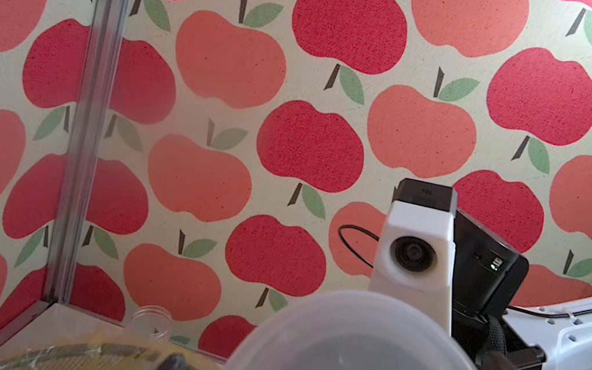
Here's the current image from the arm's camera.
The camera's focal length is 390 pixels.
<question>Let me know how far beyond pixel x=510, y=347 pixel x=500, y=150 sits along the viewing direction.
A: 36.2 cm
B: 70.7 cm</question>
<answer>A: 36.2 cm</answer>
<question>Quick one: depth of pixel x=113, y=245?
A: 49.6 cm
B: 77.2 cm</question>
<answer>B: 77.2 cm</answer>
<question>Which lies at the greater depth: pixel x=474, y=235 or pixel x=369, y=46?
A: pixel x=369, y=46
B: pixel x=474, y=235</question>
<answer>A: pixel x=369, y=46</answer>
